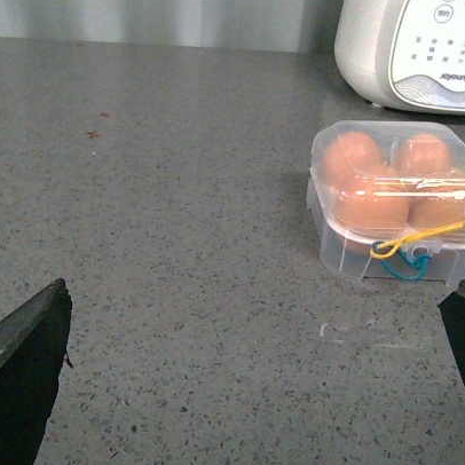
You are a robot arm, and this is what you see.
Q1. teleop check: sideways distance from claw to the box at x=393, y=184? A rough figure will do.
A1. right by 4 inches

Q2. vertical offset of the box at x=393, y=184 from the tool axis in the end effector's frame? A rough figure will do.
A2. down by 2 inches

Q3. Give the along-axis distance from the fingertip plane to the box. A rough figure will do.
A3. 6 inches

